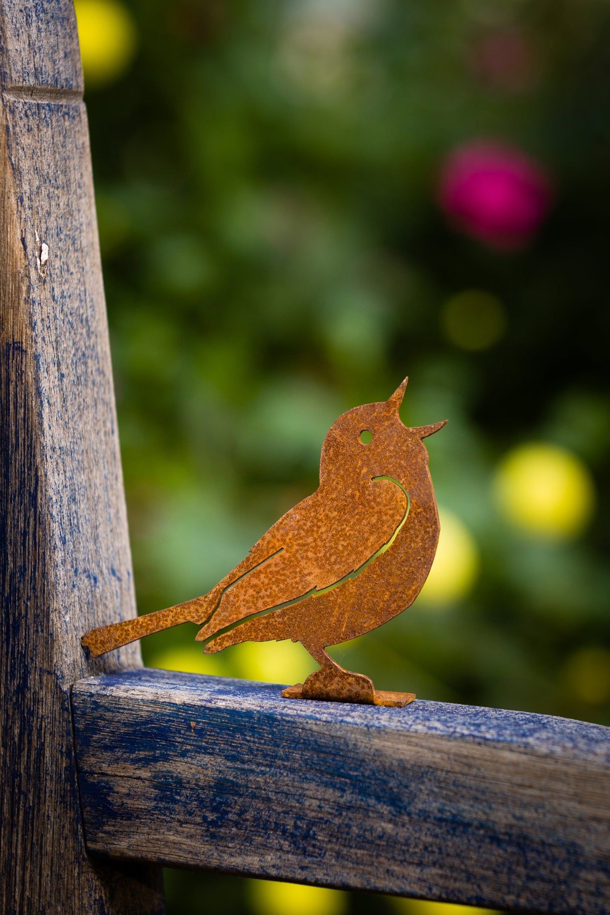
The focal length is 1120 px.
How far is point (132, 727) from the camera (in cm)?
37.7
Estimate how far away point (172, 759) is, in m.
0.373
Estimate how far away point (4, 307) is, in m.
0.383
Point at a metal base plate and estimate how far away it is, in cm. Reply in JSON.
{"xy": [377, 700], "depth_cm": 38.0}
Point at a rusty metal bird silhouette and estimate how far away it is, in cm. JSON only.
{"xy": [325, 559], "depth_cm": 39.1}
